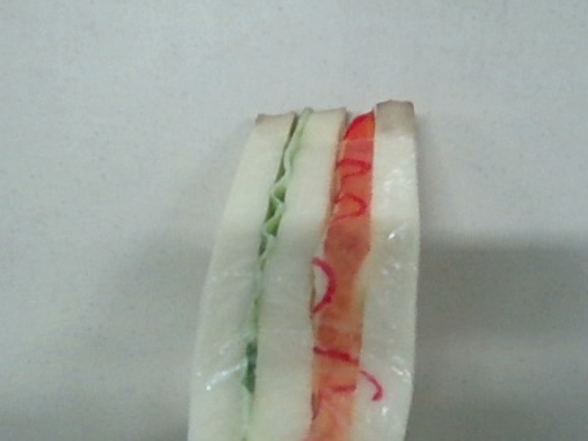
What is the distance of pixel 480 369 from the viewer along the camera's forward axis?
19.2cm

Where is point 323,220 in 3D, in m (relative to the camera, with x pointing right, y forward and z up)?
(0.007, 0.144, 0.000)

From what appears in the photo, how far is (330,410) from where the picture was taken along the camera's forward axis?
0.120m

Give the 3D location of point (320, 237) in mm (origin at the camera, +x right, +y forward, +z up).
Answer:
(6, 141, -4)

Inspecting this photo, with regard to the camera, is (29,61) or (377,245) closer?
(377,245)

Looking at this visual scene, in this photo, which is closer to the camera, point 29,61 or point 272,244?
point 272,244

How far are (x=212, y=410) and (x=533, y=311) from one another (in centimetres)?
11.4

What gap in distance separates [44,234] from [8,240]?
0.039 feet

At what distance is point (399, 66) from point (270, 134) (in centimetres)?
4.5

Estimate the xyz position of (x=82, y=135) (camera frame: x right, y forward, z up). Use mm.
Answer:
(-64, 194, 25)

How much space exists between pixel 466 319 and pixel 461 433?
4.0cm

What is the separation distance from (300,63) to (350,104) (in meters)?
0.019

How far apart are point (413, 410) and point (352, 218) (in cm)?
8.6

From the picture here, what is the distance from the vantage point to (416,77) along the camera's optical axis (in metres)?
0.185

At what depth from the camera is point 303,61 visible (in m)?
0.187

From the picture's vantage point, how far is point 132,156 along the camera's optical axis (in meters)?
0.193

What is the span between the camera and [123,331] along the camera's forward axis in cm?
20.0

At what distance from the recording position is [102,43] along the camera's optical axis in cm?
19.0

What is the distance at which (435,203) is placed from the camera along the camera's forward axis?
0.616 ft

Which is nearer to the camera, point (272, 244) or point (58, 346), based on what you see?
point (272, 244)

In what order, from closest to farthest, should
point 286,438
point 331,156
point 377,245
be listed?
1. point 286,438
2. point 377,245
3. point 331,156

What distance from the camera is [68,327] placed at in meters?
0.201

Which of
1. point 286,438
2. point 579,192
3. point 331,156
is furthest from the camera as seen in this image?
point 579,192
